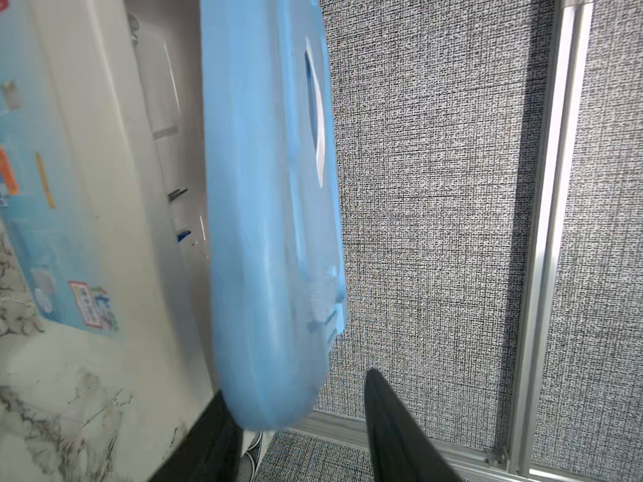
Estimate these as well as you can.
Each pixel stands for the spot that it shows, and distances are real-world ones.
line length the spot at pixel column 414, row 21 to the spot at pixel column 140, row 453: 64.9 cm
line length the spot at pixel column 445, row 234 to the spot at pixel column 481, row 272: 8.6 cm
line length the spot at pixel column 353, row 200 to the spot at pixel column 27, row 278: 45.1 cm
